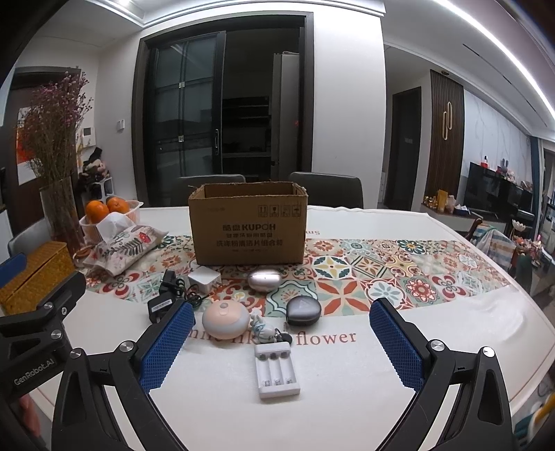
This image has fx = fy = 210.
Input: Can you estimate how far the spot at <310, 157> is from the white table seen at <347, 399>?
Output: Somewhere around 1.6 meters.
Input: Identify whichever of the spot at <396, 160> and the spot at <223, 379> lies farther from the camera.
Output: The spot at <396, 160> lies farther out.
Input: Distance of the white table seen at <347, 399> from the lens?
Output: Estimated at 0.2 meters.
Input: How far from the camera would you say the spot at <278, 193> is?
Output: Looks like 0.5 meters.
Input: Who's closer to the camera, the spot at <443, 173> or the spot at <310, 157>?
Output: The closer one is the spot at <310, 157>.
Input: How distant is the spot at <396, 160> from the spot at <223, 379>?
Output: Around 3.8 meters, point to point.
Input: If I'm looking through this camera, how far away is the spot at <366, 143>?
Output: The spot at <366, 143> sits about 1.4 meters away.
